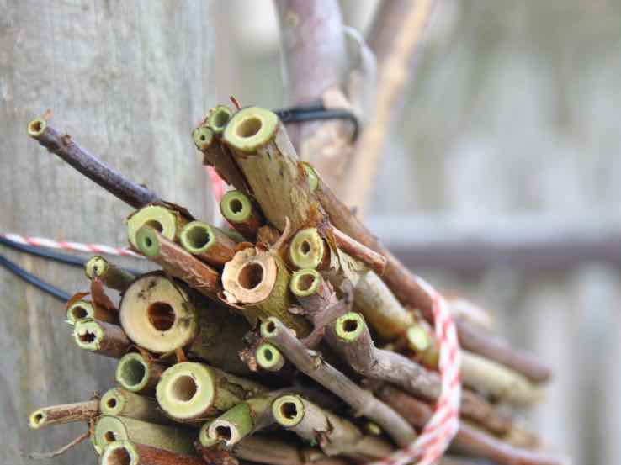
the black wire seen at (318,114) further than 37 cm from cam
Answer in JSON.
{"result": true}

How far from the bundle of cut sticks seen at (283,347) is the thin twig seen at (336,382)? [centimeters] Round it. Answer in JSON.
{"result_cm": 4}

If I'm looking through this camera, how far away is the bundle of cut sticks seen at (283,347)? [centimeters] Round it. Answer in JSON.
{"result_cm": 41}

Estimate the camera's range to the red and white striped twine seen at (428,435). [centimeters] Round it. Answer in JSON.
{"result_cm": 49}

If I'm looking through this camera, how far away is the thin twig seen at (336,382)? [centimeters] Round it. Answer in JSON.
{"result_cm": 44}

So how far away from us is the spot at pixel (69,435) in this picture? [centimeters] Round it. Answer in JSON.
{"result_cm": 45}

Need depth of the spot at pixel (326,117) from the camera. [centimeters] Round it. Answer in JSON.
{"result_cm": 51}

